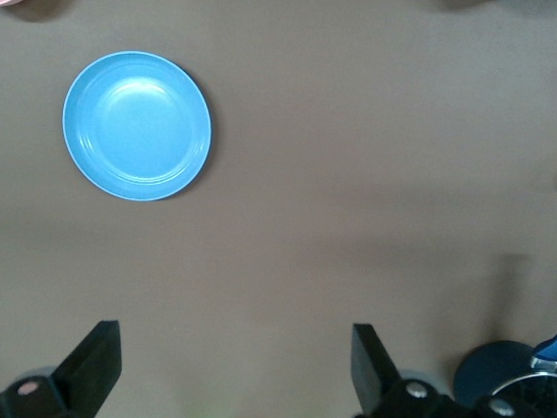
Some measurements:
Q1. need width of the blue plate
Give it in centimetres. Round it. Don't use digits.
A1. Twenty centimetres.

